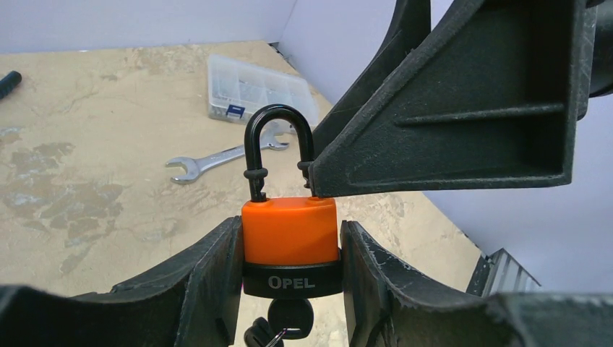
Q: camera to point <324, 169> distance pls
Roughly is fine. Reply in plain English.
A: Estimated at 0.11 metres.
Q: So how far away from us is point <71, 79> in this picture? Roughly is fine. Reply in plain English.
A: Approximately 0.45 metres.
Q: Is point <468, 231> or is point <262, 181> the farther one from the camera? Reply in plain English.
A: Point <468, 231> is deeper.
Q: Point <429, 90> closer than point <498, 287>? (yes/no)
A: Yes
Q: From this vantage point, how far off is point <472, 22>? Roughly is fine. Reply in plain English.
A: The depth is 0.10 metres.
